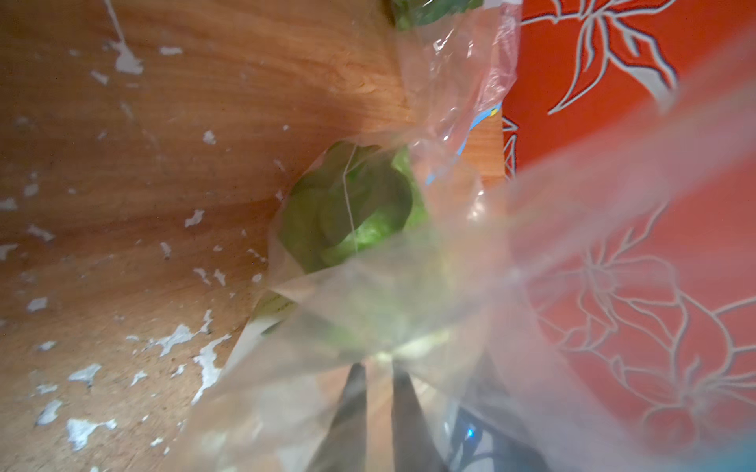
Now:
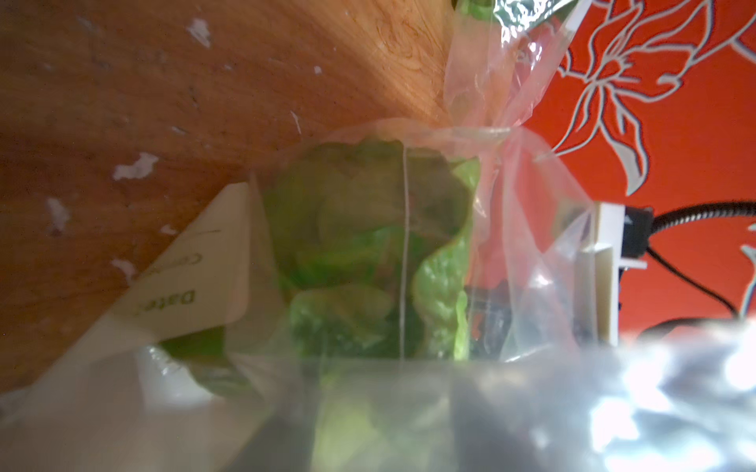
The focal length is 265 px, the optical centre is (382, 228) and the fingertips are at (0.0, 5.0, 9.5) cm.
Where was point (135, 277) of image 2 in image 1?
[206, 277]
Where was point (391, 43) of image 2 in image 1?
[340, 84]
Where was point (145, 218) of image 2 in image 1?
[204, 244]
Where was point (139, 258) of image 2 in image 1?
[206, 266]
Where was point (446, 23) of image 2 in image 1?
[391, 43]
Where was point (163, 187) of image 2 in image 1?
[210, 226]
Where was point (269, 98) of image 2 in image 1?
[257, 157]
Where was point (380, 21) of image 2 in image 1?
[327, 74]
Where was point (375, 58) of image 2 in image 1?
[329, 100]
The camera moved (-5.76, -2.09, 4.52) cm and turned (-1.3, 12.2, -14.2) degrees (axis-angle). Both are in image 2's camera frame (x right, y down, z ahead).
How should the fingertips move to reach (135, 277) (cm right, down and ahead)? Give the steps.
Same point in image 1: (206, 277)
Lens distortion: small
Without the rotation = (206, 277) rotated by (1.3, -12.2, 14.2) degrees = (103, 219)
Disparity in y = 219 − 277 = -58 px
Pixels from centre = 219 − 228 = -9 px
Depth = (focal length × move down − pixels from centre × move ahead) ÷ disparity = (265 × (-2.09) − (-9) × 4.52) ÷ (-58) = (-553.85 − (-40.68)) ÷ (-58) = -513.17 ÷ (-58) = 8.8 cm
Right of the camera = (x − centre x) × depth ÷ focal length = (135 − 382) × 8.8 ÷ 265 = -8.2 cm
Down from the camera = (y − centre y) × depth ÷ focal length = (277 − 228) × 8.8 ÷ 265 = 1.6 cm
Offset = (right, down, depth) − fingertips = (-8.2, 1.6, 8.8) − (0.0, 5.0, 9.5) = (-8.2, -3.4, -0.7) cm
Would the fingertips close on that exact spot? no
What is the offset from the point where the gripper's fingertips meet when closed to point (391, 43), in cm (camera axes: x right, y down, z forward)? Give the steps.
Same point in image 1: (340, 84)
Lens distortion: small
Without the rotation = (340, 84) rotated by (1.3, -12.2, 14.2) degrees = (320, 56)
Disparity in x = 320 − 391 = -71 px
Pixels from centre = 320 − 382 = -62 px
Depth = (focal length × move right − pixels from centre × move ahead) ÷ disparity = (265 × (-5.76) − (-62) × 4.52) ÷ (-71) = (-1526.4 − (-280.24)) ÷ (-71) = -1246.16 ÷ (-71) = 17.6 cm
Right of the camera ≈ 0.6 cm
Down from the camera ≈ -11.5 cm
Offset = (right, down, depth) − fingertips = (0.6, -11.5, 17.6) − (0.0, 5.0, 9.5) = (0.6, -16.5, 8.1) cm
Would the fingertips close on that exact spot? no
